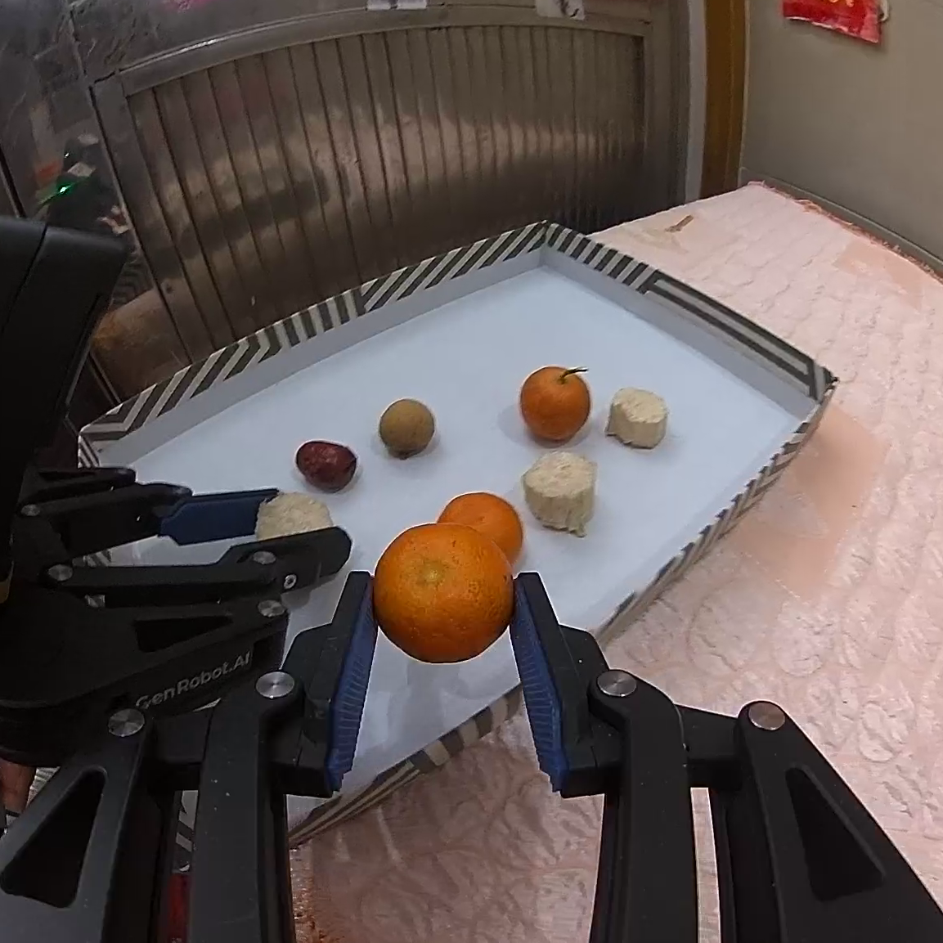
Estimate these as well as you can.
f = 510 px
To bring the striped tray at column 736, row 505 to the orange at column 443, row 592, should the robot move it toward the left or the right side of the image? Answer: left
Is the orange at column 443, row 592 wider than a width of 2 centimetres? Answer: yes
